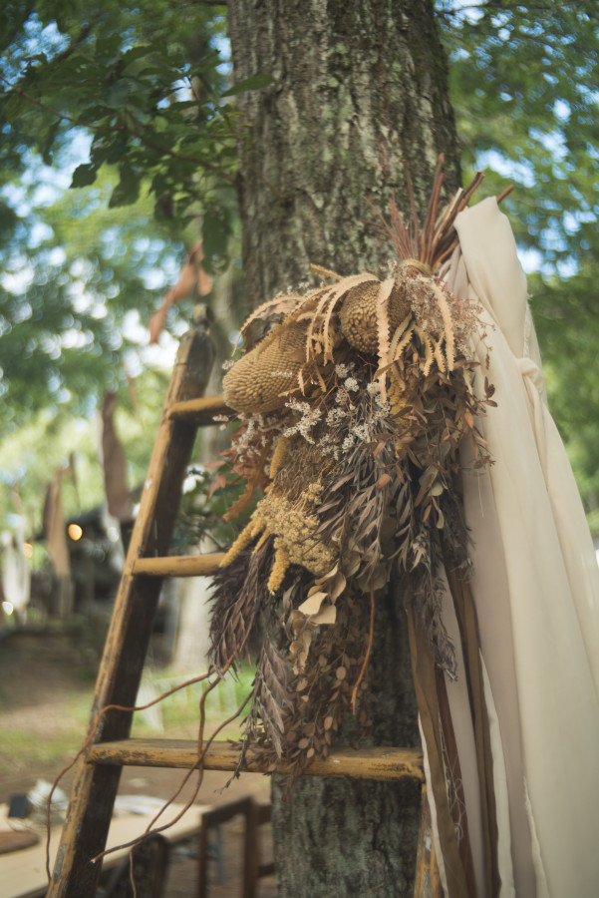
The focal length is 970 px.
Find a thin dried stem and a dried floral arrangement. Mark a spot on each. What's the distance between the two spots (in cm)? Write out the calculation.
Thin dried stem: at (368, 647), depth ≈ 120.9 cm
Dried floral arrangement: at (345, 479), depth ≈ 117.9 cm
Offset in the image plane ≈ 21.2 cm
Depth offset = 120.9 - 117.9 = 3.0 cm
Total distance = sqrt(offset in the image plane^2 + depth offset^2) = sqrt(21.2^2 + 3.0^2) = 21.4 cm
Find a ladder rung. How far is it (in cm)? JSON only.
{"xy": [230, 757], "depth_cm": 124.9}
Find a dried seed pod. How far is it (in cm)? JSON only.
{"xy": [266, 371], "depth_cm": 125.4}
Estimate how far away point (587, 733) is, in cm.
115.2
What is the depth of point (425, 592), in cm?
118.4
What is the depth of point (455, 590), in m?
1.235
